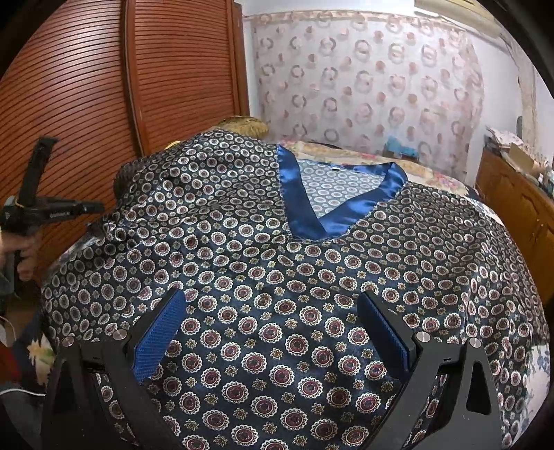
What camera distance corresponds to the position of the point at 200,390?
102mm

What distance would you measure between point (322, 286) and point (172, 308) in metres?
0.12

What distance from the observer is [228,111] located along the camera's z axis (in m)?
1.15

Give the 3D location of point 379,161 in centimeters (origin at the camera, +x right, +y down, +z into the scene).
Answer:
(68.0, -42.8, 116.2)

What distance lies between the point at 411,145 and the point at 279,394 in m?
2.15

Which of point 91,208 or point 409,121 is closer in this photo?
point 91,208

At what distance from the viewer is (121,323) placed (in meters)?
0.13

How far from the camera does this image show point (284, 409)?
94mm

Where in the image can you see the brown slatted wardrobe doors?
(104, 87)

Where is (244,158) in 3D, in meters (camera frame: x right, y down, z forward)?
(-0.043, -0.118, 0.341)

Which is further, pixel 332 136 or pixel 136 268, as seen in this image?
pixel 332 136

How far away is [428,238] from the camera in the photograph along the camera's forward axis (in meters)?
0.20

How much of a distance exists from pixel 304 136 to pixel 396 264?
2128 millimetres

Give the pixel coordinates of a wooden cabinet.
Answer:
[516,208]

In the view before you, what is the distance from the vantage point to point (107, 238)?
0.20m

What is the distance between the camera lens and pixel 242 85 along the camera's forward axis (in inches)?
45.95

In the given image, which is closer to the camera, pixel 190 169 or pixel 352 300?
pixel 352 300

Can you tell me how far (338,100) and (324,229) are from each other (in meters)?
1.98

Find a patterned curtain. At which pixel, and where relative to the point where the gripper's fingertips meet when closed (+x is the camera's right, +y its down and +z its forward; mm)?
[364,87], offset (852, -1340, 1366)

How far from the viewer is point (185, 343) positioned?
130mm
